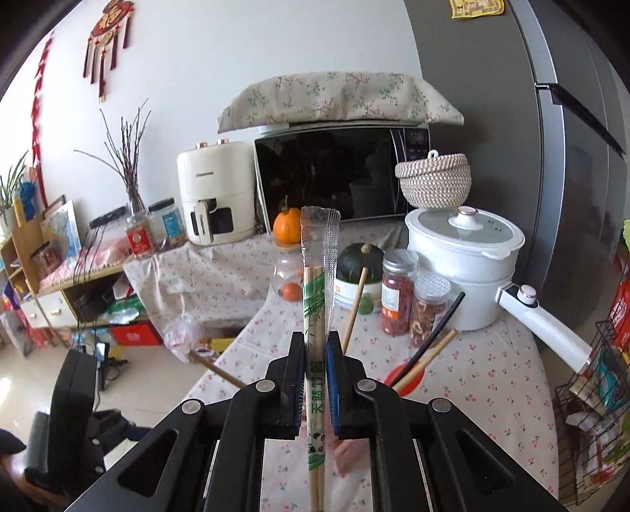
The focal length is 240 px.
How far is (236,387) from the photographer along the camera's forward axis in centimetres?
35.3

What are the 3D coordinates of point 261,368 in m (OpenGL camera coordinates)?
(-0.095, -0.155, -0.386)

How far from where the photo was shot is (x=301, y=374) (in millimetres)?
89

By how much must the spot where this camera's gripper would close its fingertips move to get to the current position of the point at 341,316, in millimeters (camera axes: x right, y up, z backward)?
(48, -41, -354)

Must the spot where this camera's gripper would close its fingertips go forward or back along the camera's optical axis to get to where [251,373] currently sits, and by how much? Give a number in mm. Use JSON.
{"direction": "forward", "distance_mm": 249}

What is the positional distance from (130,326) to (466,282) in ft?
3.89

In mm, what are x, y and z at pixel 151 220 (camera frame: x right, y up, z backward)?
(-518, 179, -615)

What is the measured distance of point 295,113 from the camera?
44.3 cm

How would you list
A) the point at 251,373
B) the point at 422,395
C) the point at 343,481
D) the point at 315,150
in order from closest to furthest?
1. the point at 343,481
2. the point at 422,395
3. the point at 251,373
4. the point at 315,150

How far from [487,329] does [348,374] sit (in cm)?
43.8

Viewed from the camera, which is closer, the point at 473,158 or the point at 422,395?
the point at 422,395

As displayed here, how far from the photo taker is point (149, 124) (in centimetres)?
64.1

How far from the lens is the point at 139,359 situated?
819 mm

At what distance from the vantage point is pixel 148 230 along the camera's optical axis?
622 millimetres

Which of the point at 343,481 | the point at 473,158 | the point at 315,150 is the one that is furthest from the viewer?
the point at 473,158

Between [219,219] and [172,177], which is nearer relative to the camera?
[219,219]

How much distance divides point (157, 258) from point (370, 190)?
2.166ft

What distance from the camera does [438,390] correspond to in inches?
11.96

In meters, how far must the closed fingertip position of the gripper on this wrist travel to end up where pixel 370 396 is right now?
0.06

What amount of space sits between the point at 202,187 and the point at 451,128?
80.3 centimetres

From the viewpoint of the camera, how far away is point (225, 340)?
71.9 cm

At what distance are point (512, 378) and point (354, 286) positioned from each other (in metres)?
0.34

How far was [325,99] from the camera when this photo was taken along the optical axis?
43.8 cm

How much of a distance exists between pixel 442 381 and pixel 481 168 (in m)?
0.60

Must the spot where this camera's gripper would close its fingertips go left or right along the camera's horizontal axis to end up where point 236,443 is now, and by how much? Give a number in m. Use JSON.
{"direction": "left", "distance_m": 0.021}

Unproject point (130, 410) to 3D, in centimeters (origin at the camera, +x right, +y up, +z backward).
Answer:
(-68.7, -48.9, -59.0)

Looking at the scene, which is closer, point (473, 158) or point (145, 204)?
point (473, 158)
